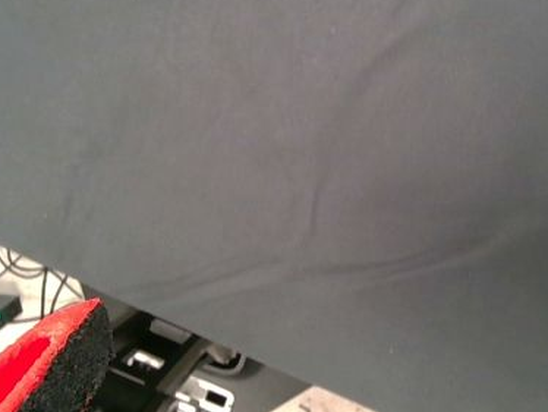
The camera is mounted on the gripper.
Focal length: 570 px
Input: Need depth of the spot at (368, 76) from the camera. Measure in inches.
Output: Roughly 9.4 in.
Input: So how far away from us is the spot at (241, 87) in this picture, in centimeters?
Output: Its depth is about 25.4 cm.
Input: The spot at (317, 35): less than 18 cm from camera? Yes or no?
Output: No.
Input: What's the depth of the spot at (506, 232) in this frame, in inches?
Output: Approximately 9.7 in.
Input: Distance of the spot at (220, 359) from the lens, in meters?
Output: Depth: 0.965 m.
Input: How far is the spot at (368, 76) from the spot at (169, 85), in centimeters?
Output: ~9.1 cm
